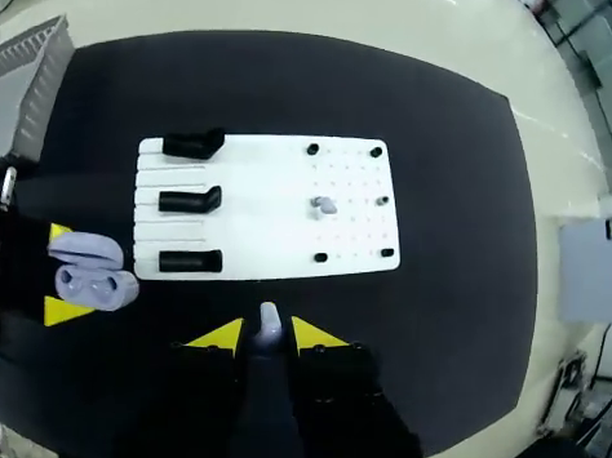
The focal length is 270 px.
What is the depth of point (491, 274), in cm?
32.1
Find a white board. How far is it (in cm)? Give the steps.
Location: (267, 229)
Opposite edges: (267, 136), (267, 279)
Apparent size = 279 - 136 = 143 px
Physical size ≈ 15.8 cm
Depth = focal length × physical size / apparent size = 270 × 15.8 / 143 = 29.8 cm
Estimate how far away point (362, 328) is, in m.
0.288
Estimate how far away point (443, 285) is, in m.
0.308
